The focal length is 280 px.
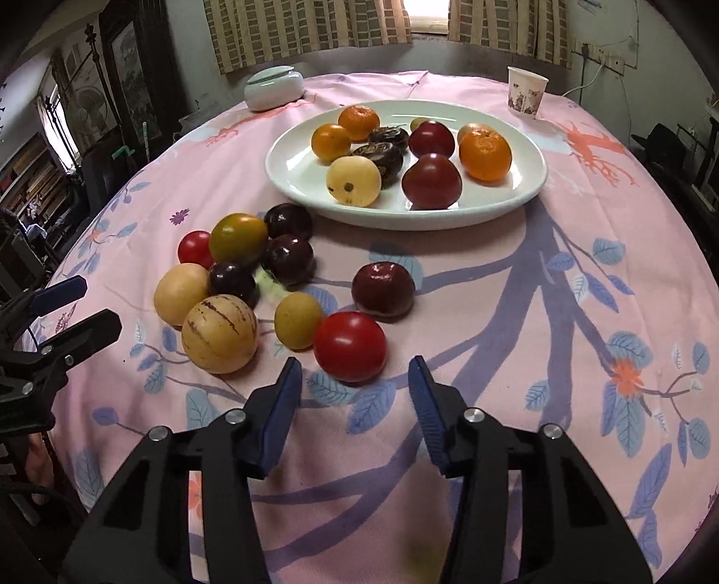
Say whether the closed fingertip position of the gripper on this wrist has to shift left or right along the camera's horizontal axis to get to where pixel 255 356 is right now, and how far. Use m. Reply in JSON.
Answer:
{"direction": "left", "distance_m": 0.055}

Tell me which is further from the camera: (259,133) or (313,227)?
(259,133)

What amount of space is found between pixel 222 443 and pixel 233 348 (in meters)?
0.06

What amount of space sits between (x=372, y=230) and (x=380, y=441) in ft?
0.44

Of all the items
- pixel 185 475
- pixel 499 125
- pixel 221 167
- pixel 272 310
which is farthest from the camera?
pixel 221 167

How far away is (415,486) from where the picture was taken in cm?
9.3

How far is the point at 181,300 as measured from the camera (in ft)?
0.46

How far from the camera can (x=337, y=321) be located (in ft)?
0.39

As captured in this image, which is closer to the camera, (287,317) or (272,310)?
(287,317)

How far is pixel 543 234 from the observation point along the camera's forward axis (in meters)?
0.17

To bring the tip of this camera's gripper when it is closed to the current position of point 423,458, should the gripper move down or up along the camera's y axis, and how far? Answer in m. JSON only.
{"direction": "down", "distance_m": 0.034}

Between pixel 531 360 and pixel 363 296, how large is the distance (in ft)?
0.31

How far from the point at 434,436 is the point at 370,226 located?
0.13m

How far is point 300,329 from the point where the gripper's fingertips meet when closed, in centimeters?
3.4

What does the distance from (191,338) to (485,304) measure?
15.2 cm

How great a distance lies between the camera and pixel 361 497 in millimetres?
91

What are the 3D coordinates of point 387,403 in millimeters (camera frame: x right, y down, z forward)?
(14, 50, 117)

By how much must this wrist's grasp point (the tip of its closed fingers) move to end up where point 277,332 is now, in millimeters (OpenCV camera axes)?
(-40, -17, 4)

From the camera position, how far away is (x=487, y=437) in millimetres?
64

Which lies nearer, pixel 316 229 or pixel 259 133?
pixel 316 229

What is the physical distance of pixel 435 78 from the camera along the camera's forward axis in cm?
48.2

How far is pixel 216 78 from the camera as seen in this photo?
102.1 cm

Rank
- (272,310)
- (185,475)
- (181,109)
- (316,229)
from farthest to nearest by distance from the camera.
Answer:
1. (181,109)
2. (316,229)
3. (272,310)
4. (185,475)

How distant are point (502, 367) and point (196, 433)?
0.438 ft

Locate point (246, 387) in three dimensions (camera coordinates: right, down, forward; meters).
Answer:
(-0.056, 0.048, 0.128)

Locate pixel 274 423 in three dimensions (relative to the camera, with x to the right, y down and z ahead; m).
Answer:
(-0.027, 0.042, 0.080)

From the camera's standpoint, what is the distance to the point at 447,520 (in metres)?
0.08
